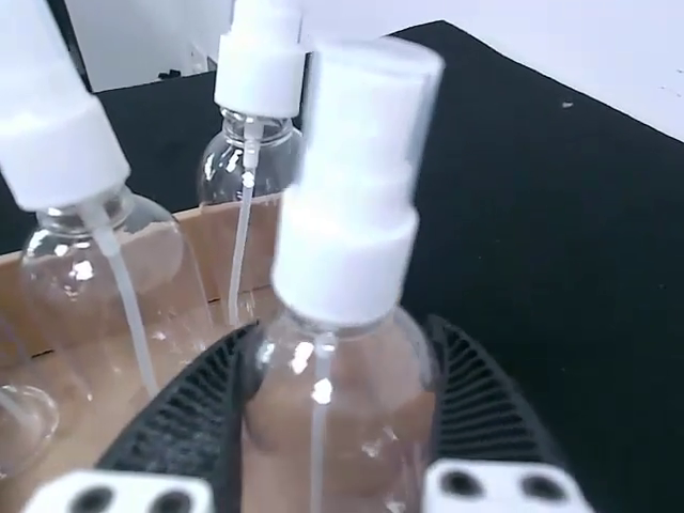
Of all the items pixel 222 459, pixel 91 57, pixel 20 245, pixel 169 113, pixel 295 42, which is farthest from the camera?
pixel 91 57

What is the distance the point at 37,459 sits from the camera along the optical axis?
0.553 ft

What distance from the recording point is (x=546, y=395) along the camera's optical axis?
0.630 ft

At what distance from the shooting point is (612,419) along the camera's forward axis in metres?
0.185

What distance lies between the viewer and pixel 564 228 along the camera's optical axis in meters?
0.267

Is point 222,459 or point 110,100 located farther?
point 110,100

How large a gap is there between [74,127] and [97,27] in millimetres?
1960

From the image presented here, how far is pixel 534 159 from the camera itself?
0.316m

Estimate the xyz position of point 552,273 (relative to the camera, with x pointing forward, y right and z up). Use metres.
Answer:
(0.242, 0.107, -0.011)

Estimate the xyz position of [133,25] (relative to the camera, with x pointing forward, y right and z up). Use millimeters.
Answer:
(1744, -726, 809)

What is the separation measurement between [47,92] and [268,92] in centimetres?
5.1

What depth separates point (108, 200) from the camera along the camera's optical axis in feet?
0.345

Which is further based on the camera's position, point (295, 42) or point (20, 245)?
point (20, 245)

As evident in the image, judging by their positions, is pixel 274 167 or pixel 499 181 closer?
pixel 274 167

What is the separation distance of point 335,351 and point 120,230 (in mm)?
56

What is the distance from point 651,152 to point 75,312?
1.156ft

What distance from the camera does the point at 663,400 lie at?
190 mm

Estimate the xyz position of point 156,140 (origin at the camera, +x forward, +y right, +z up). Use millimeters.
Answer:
(307, -113, 70)

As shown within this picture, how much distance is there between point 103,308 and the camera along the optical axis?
4.57 inches

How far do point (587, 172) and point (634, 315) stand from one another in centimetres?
11.9

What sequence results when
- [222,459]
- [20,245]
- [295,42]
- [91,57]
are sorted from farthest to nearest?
[91,57] > [20,245] > [295,42] > [222,459]

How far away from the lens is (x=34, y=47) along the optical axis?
0.088 metres

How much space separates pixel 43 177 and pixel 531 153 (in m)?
0.298
